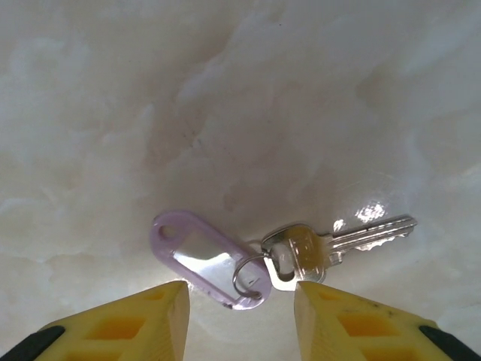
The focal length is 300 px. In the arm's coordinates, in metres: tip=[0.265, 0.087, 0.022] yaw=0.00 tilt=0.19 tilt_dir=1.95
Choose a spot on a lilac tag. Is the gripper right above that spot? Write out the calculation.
Lilac tag: at (191, 247)
Where the gripper would land: (245, 268)
Error right in the picture ≈ -0.019 m
Error up in the picture ≈ 0.009 m
Picture right, in the arm's axes = (cos(yaw), sin(yaw)) = (cos(0.00), sin(0.00)) = (1.000, 0.000)
Picture up, in the arm's axes = (-sin(yaw), cos(yaw)) = (0.000, 1.000)
Move = error right · picture right + error up · picture up = -0.019 · (1.000, 0.000) + 0.009 · (0.000, 1.000) = (-0.019, 0.009) m
New position = tip + move = (0.265, 0.087) + (-0.019, 0.009) = (0.246, 0.096) m
Distance to move = √((-0.019)² + 0.009²) = 0.021 m
Lined up (within 0.02 m)? 0.021 ≥ 0.02, so no
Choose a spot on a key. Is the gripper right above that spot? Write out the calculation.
Key: at (299, 255)
Where the gripper would land: (245, 268)
Error right in the picture ≈ 0.019 m
Error up in the picture ≈ 0.007 m
Picture right, in the arm's axes = (cos(yaw), sin(yaw)) = (cos(0.00), sin(0.00)) = (1.000, 0.000)
Picture up, in the arm's axes = (-sin(yaw), cos(yaw)) = (0.000, 1.000)
Move = error right · picture right + error up · picture up = 0.019 · (1.000, 0.000) + 0.007 · (0.000, 1.000) = (0.019, 0.007) m
New position = tip + move = (0.265, 0.087) + (0.019, 0.007) = (0.284, 0.094) m
Distance to move = √(0.019² + 0.007²) = 0.02025 m
Lined up (within 0.02 m)? 0.02025 ≥ 0.02, so no
